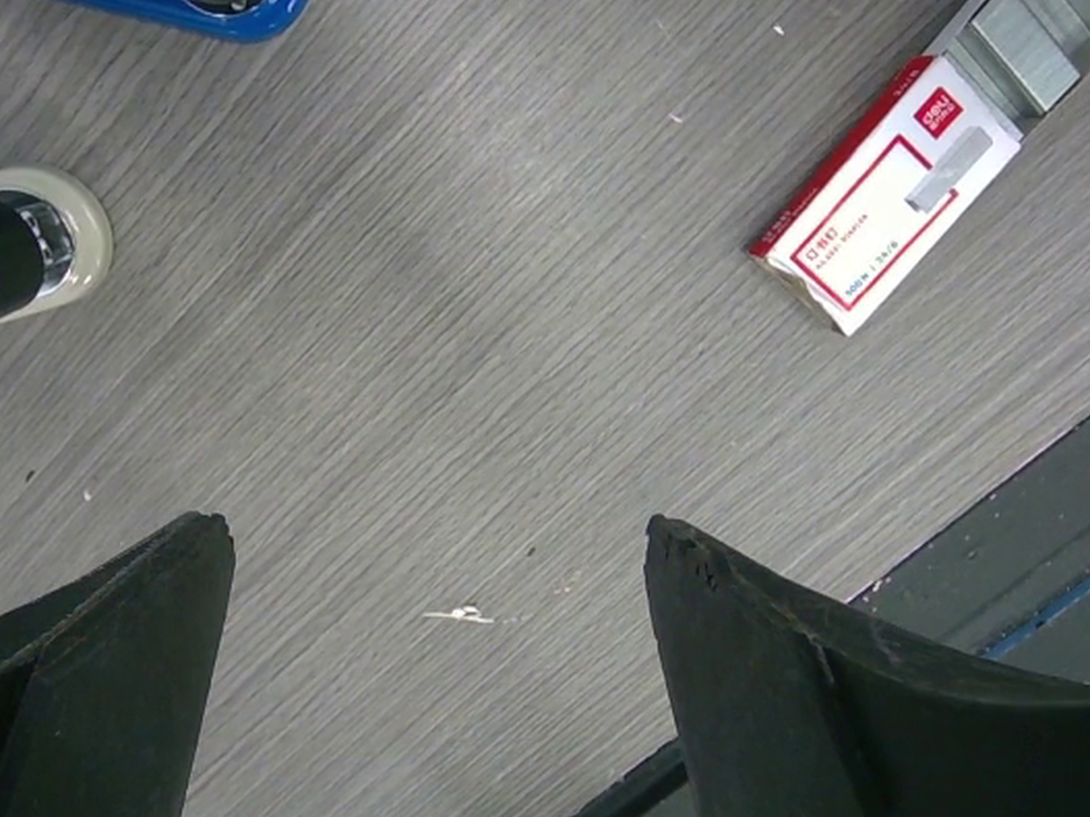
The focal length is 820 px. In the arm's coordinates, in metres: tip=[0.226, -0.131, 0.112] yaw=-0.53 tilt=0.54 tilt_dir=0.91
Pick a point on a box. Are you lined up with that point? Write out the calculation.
Box: pixel (931, 145)
Spot straight below the gripper: (411, 378)
Gap right in the image ≈ 0.143 m
Gap up in the image ≈ 0.067 m
Image right, in the arm's axes = (cos(yaw), sin(yaw)) = (cos(-0.53), sin(-0.53)) = (0.863, -0.506)
Image up, in the arm's axes = (-sin(yaw), cos(yaw)) = (0.506, 0.863)
Move = gap right · image right + gap up · image up = 0.143 · (0.863, -0.506) + 0.067 · (0.506, 0.863) = (0.157, -0.015) m
Goal = tip + move = (0.226, -0.131) + (0.157, -0.015) = (0.383, -0.146) m
Distance to move = √(0.157² + (-0.015)²) = 0.158 m
Lined up (within 0.02 m)? 0.158 ≥ 0.02, so no
